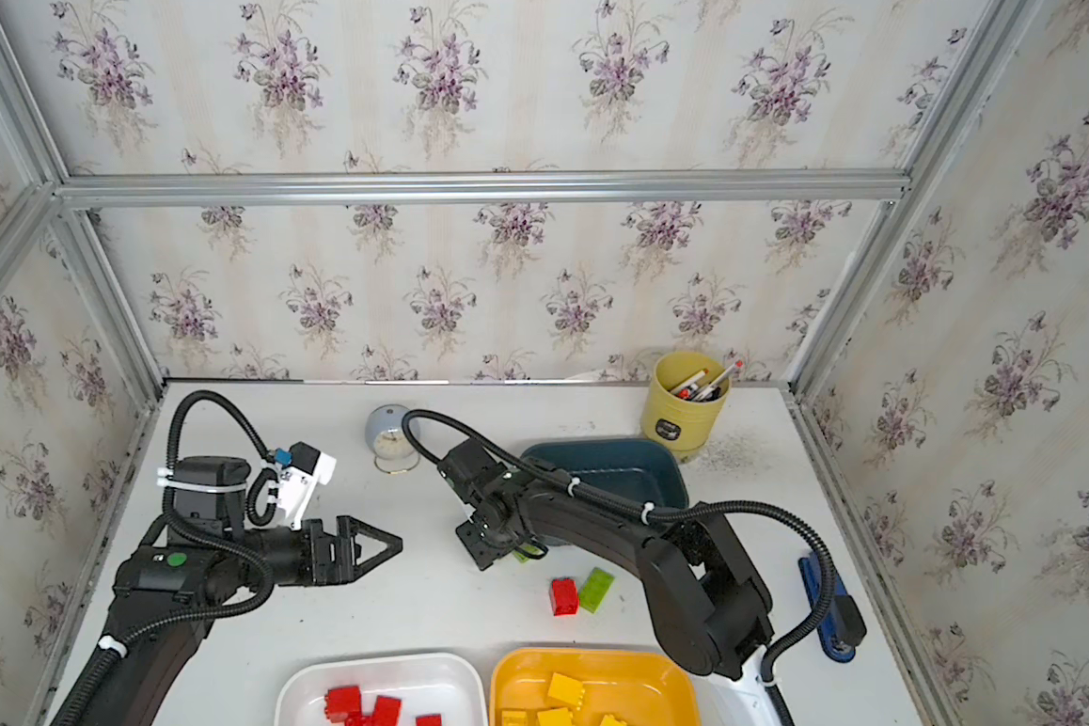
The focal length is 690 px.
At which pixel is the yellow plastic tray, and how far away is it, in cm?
(566, 722), 82.9 cm
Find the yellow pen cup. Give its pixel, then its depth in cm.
(688, 393), 108.2 cm
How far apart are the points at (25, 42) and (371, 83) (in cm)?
44.6
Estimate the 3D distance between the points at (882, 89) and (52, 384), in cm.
121.5
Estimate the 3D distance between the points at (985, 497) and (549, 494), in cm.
60.8
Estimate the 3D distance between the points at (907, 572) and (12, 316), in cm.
131.7
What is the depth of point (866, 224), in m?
1.056
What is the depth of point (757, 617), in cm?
60.3
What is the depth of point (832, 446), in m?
1.221
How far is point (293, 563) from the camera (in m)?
0.675
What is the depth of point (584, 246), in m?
1.112
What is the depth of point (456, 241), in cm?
110.5
